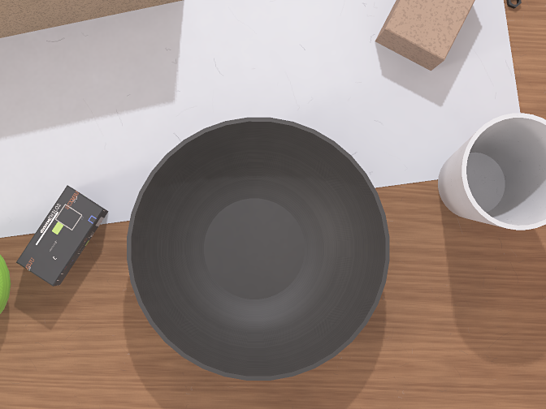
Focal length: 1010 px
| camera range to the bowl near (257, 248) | 0.755 m. |
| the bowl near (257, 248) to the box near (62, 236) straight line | 0.145 m. |
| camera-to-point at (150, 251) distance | 0.722 m. |
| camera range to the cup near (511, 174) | 0.759 m. |
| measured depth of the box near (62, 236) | 0.709 m. |
